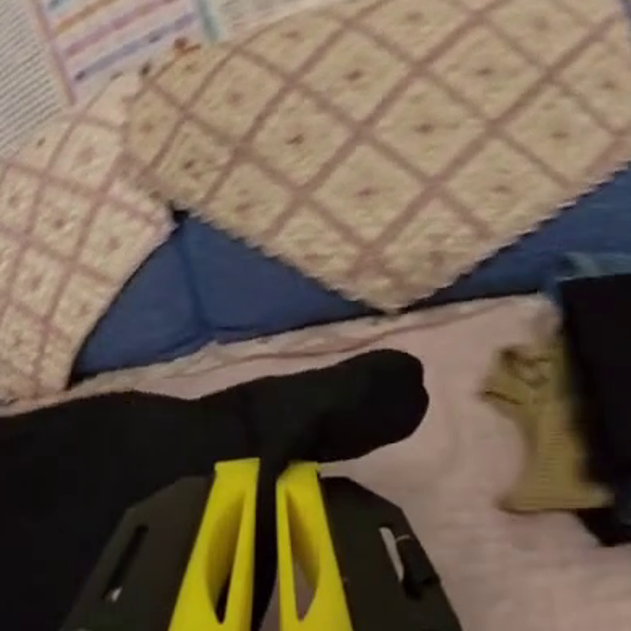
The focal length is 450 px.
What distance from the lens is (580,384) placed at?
0.529m

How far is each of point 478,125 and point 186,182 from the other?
71.2 centimetres

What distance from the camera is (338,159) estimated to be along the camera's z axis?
105.2 centimetres

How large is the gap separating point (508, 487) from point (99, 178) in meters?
1.275

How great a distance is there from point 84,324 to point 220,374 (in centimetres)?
48.6

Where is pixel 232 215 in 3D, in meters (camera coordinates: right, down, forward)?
(-0.200, -0.251, 1.134)

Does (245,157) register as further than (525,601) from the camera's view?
Yes

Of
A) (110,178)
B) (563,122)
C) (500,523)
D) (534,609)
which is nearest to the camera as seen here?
(534,609)

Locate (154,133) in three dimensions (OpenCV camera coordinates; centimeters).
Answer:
(-42.4, -52.4, 121.2)

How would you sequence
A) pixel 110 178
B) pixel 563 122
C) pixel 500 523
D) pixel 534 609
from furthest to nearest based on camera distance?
pixel 110 178 → pixel 563 122 → pixel 500 523 → pixel 534 609

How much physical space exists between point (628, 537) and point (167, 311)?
116.6 centimetres

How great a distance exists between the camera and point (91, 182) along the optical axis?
1.240 m

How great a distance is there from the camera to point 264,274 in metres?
1.125

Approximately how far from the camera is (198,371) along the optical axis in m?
1.130

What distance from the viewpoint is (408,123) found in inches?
39.83

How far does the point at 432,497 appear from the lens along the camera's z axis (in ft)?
1.855

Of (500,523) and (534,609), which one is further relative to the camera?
(500,523)

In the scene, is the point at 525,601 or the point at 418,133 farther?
the point at 418,133

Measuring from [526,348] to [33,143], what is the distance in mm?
1496

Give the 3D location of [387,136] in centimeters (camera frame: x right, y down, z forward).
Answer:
(16.0, -40.9, 102.4)

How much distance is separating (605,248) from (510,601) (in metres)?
0.798

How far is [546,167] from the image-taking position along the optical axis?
94.1 centimetres

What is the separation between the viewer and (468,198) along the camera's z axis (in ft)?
3.199
